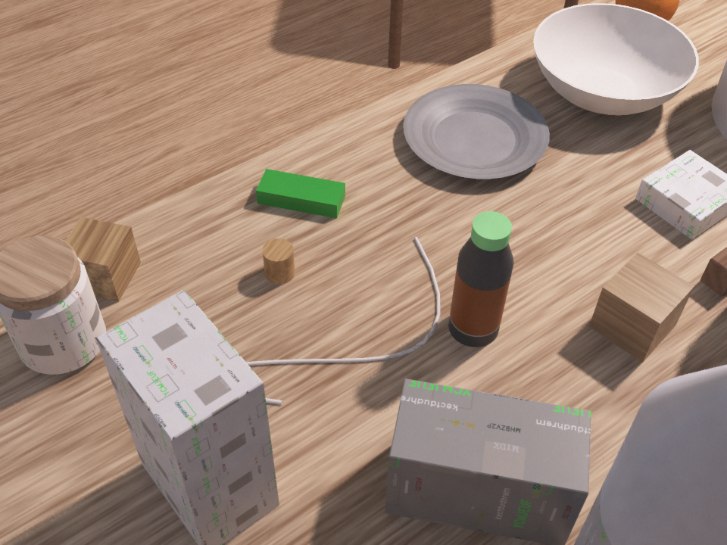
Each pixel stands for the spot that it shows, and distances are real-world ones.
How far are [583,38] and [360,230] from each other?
0.388 metres

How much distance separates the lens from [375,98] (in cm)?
197.1

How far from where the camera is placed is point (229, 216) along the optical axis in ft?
2.764

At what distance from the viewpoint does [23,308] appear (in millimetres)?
652

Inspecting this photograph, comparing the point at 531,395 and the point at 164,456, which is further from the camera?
the point at 531,395

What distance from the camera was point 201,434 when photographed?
51.3 cm

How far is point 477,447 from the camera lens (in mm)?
584

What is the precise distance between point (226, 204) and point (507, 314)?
0.295m

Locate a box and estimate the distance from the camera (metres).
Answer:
(686, 194), 0.833 metres

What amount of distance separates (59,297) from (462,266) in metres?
0.311

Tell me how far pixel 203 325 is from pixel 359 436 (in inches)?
7.65

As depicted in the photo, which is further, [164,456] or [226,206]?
[226,206]

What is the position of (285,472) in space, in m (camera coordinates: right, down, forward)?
(-0.060, 0.154, 0.665)

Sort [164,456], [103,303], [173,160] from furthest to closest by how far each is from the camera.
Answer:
[173,160]
[103,303]
[164,456]

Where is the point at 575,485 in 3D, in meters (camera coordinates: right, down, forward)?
(0.138, 0.139, 0.567)

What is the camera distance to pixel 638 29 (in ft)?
3.266

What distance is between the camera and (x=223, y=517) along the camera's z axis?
23.65 inches

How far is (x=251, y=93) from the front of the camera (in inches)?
77.82
